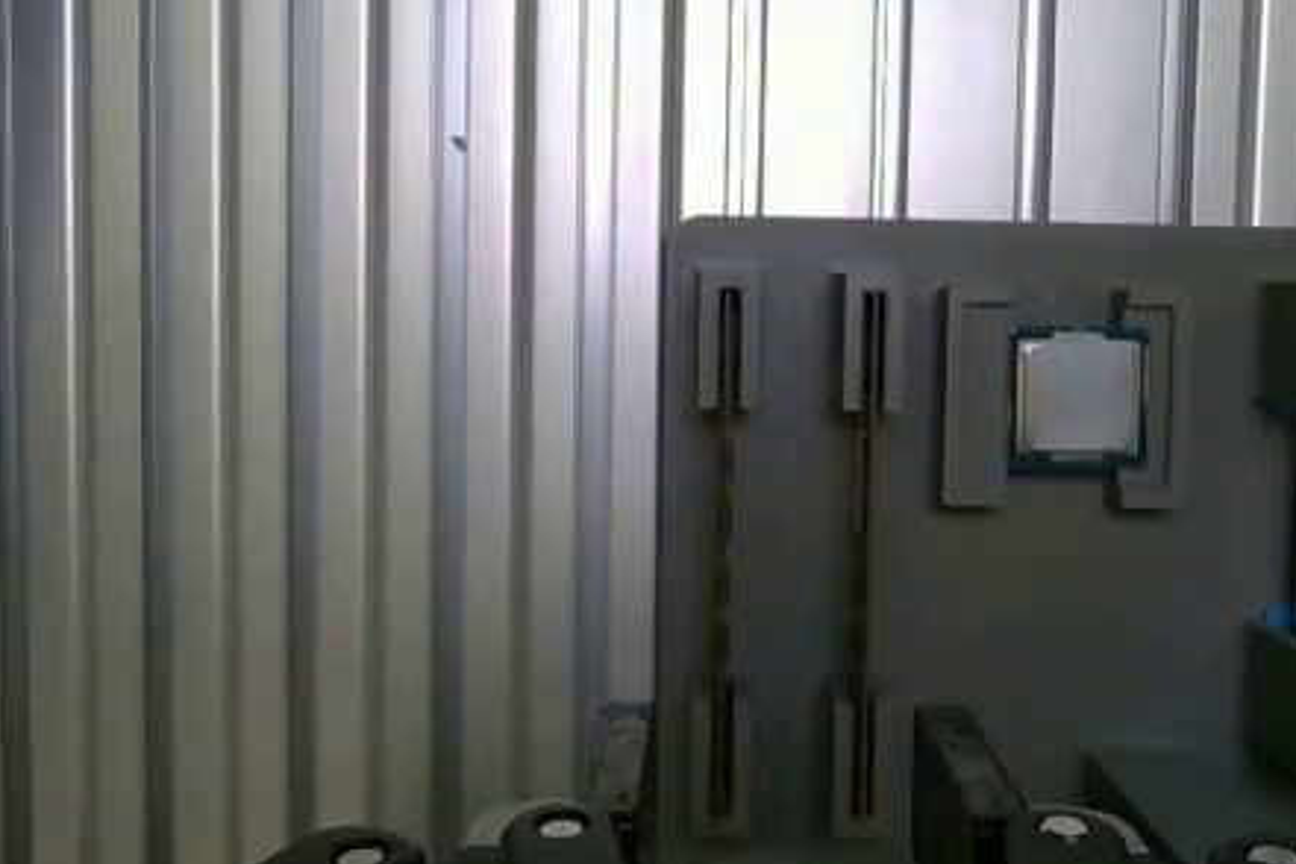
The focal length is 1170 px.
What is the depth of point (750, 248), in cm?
30.8
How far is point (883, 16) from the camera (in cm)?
31.3
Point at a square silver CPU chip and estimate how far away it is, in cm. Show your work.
Pixel: (1077, 412)
Edges: (1078, 330), (1078, 468)
Size in the image = 468 - 330 = 138 px
Real size: about 3.6 cm
Distance from the camera = focal length * real size / size in the image = 1170 * 3.6 / 138 = 30.5 cm
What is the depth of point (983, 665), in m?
0.32
